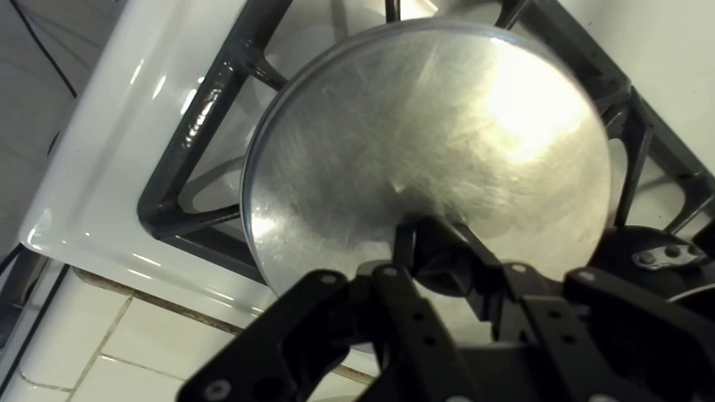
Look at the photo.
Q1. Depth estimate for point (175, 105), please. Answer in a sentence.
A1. In camera coordinates, point (175, 105) has a depth of 236 millimetres.

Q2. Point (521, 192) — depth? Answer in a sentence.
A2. From the viewpoint of this photo, point (521, 192) is 168 millimetres away.

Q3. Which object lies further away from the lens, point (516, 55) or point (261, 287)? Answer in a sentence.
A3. Between point (261, 287) and point (516, 55), the one that lies farther from the camera is point (261, 287).

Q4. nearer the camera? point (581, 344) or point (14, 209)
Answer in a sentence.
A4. Between point (581, 344) and point (14, 209), the one more in the foreground is point (581, 344).

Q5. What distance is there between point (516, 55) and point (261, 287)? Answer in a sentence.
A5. The distance of point (516, 55) from point (261, 287) is about 233 millimetres.

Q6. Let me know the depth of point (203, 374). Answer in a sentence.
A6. Along the camera's viewing axis, point (203, 374) is 87 millimetres out.

